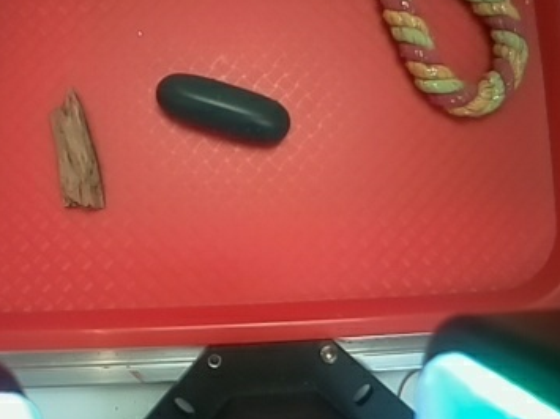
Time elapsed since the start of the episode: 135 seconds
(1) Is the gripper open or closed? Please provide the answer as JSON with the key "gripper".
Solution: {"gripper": "open"}
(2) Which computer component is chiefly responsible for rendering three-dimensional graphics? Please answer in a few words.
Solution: The graphics processing unit
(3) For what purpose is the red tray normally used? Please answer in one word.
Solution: Carrying
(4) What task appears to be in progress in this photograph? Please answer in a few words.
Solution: Picking up small objects
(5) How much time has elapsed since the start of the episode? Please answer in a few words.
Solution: 135 seconds
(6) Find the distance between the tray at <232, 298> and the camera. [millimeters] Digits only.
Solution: 276
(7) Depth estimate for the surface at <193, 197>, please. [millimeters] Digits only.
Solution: 277
